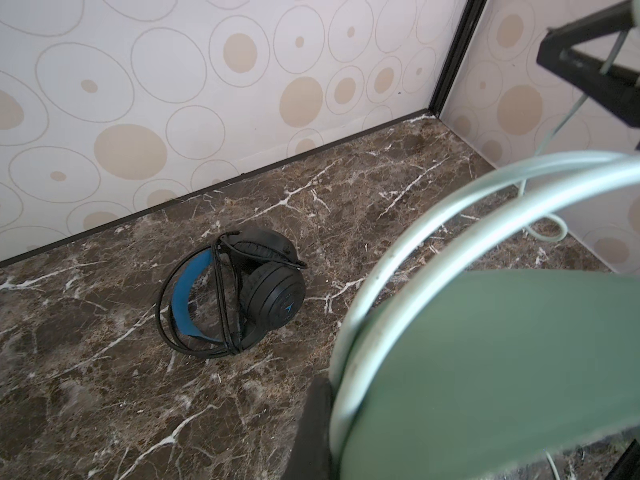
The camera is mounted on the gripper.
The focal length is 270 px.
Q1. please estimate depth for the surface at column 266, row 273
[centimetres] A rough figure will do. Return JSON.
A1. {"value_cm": 37}

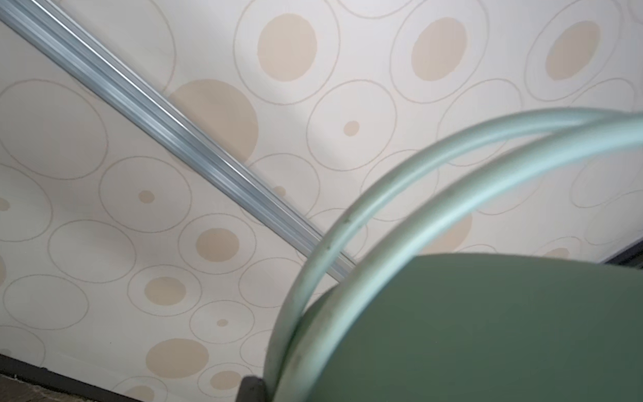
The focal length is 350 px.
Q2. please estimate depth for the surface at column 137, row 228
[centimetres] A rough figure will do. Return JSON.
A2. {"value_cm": 40}

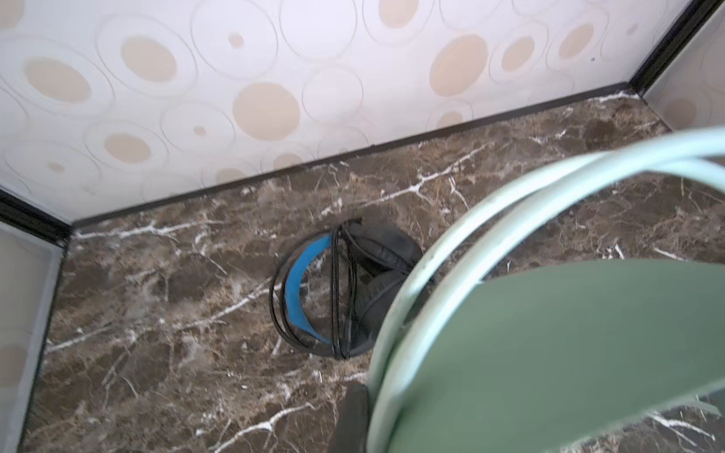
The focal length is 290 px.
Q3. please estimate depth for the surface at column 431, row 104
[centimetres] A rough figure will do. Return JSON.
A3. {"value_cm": 56}

